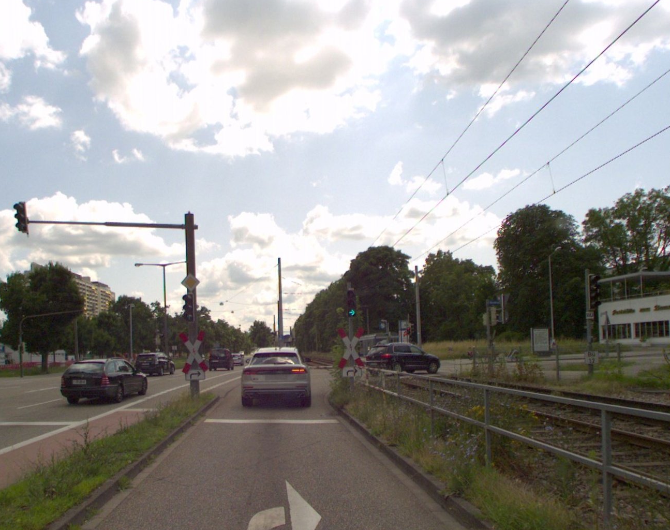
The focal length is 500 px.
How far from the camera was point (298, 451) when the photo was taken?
24.8 feet

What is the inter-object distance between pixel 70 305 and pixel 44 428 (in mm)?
45685

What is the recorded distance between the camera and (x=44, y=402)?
49.0 feet

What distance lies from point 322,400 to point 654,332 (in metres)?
48.2

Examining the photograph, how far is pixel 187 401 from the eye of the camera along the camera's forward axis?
13.6m

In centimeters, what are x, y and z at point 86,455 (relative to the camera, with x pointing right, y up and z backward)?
(-299, -222, -538)

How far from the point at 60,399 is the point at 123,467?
12.7m

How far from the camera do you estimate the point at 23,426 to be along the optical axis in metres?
9.92

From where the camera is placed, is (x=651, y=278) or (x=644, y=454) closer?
(x=644, y=454)

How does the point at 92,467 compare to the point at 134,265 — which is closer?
the point at 92,467

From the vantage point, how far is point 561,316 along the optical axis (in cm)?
6135

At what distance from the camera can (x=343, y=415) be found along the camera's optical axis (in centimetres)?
1189

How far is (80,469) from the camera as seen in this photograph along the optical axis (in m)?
5.04

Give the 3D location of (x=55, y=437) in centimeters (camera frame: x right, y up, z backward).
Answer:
(-532, -315, -847)

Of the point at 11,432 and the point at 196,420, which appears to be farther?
the point at 196,420

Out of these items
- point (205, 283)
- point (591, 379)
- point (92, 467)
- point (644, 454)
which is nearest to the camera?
point (92, 467)

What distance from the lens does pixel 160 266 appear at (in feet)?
155

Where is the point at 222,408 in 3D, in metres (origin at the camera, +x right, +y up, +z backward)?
(-3.19, -3.88, -13.17)

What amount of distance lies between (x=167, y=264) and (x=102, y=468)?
145 ft

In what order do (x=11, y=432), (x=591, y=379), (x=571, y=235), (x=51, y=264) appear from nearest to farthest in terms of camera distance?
(x=11, y=432)
(x=591, y=379)
(x=51, y=264)
(x=571, y=235)

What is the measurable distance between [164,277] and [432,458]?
1755 inches

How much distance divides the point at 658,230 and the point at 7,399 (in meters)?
73.3

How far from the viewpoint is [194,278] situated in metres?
14.8
